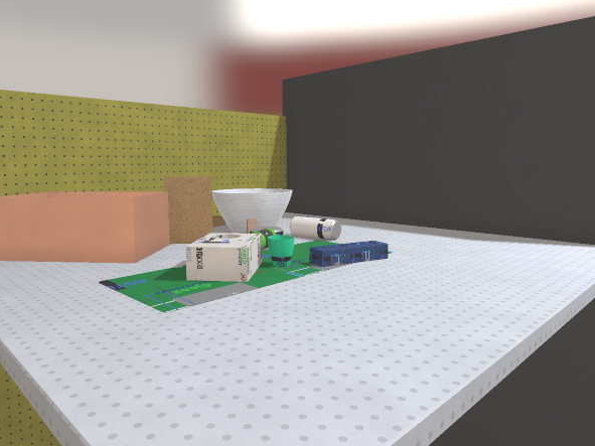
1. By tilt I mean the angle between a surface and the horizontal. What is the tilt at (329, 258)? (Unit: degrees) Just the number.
90
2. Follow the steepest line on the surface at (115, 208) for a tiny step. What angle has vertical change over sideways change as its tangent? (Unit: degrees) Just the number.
90
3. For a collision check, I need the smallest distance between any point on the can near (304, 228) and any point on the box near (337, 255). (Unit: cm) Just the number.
18.2
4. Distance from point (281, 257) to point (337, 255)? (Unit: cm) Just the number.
11.2
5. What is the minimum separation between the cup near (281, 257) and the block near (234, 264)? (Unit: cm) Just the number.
1.5
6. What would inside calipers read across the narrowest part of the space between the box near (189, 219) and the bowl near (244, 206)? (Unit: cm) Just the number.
7.7
